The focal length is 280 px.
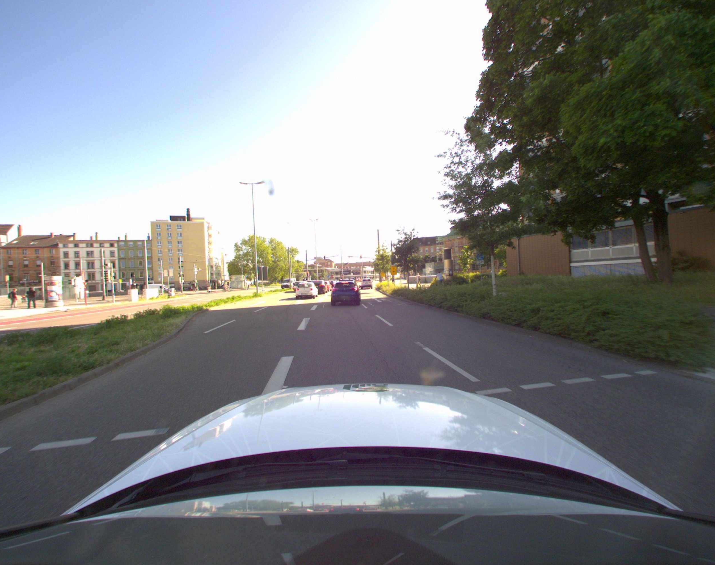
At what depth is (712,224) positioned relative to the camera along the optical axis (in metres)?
17.0

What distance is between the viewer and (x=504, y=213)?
8.98m

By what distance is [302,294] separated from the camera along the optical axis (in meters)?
23.4

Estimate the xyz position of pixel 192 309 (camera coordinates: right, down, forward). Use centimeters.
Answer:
(-900, 143, 1517)

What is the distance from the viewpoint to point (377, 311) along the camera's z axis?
1320 centimetres

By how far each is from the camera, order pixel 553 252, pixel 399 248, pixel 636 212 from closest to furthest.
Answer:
pixel 636 212
pixel 399 248
pixel 553 252

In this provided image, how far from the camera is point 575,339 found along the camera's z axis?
19.2ft

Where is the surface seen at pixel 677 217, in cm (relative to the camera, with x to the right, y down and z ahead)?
(2190, -440, 1836)

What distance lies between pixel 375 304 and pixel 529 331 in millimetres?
10455

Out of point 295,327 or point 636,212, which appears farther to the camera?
point 636,212

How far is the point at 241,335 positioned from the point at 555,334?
820 centimetres

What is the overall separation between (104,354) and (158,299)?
2986cm

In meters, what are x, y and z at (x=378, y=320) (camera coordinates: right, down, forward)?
(0.78, 1.40, 10.26)

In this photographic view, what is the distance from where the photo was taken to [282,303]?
783 inches

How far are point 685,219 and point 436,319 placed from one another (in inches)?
845

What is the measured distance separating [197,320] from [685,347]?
552 inches

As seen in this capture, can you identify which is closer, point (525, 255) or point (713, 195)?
point (713, 195)

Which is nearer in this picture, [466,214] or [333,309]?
[466,214]

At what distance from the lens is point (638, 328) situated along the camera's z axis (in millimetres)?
4722

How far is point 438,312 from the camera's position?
1194 centimetres

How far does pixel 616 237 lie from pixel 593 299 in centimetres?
2233

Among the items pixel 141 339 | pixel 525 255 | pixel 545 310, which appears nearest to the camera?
pixel 545 310

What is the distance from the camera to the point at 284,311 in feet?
47.1
